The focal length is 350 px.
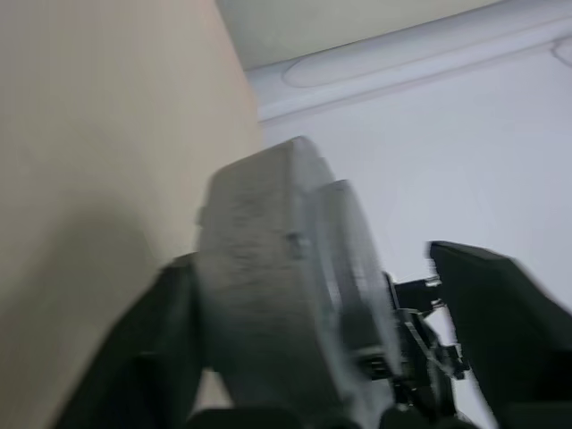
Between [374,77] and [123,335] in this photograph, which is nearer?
[123,335]

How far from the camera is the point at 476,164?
32.74 inches

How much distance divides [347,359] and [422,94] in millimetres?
986

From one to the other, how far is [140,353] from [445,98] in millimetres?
1007

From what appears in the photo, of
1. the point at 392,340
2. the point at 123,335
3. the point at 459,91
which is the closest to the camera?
the point at 123,335

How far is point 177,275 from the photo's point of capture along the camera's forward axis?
0.08 metres

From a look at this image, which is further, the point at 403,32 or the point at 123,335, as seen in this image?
the point at 403,32

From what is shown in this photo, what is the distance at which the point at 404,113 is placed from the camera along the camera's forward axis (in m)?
0.93

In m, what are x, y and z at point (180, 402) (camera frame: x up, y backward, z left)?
(-0.035, -0.069, 0.020)

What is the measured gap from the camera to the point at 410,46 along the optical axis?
0.98 m

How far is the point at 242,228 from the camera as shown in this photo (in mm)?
82

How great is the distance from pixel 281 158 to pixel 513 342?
0.213 feet

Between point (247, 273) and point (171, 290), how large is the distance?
0.02 m

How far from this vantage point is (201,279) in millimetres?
82

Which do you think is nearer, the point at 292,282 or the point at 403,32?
the point at 292,282

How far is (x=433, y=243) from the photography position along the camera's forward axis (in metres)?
0.11

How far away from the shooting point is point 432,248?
0.354 feet

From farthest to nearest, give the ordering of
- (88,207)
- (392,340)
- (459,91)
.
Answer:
(459,91), (88,207), (392,340)

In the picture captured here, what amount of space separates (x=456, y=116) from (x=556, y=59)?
27.1 cm

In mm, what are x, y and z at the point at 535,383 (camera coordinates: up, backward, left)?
(-30, -65, -46)

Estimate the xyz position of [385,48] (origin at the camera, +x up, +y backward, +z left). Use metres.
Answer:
(0.483, -1.004, -0.282)

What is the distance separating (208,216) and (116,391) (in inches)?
1.72

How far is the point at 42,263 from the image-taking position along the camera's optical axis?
0.401 feet
